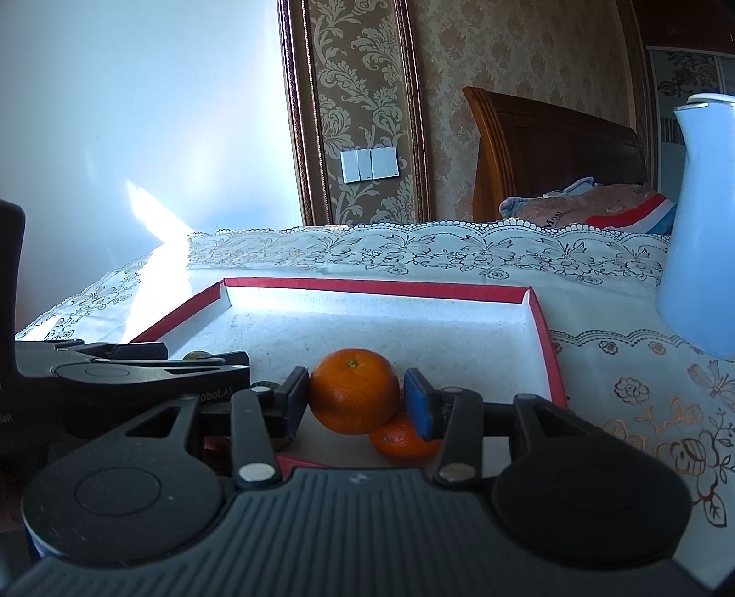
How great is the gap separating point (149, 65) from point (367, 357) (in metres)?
0.98

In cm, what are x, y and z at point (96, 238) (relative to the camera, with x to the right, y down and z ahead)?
(-71.8, -14.5, 73.9)

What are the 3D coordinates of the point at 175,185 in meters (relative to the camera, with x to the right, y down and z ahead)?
(-0.482, -0.279, 0.792)

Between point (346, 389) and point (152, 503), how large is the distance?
0.09 meters

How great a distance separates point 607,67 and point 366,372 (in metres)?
2.55

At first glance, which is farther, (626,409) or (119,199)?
(119,199)

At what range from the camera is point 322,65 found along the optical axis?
77.1cm

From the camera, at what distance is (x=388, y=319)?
30.6 centimetres

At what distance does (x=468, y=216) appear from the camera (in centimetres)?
119.7

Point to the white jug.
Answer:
[703,229]

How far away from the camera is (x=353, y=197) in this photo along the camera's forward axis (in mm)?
939

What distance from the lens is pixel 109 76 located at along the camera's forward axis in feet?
1.97

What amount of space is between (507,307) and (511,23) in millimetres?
1480

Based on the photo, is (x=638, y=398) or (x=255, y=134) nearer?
(x=638, y=398)

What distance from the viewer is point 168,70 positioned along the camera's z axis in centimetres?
66.7

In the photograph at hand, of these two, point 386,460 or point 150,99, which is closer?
point 386,460

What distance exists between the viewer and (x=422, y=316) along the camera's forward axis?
298mm

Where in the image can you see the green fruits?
(198,355)

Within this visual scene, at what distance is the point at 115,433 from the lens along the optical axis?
5.8 centimetres
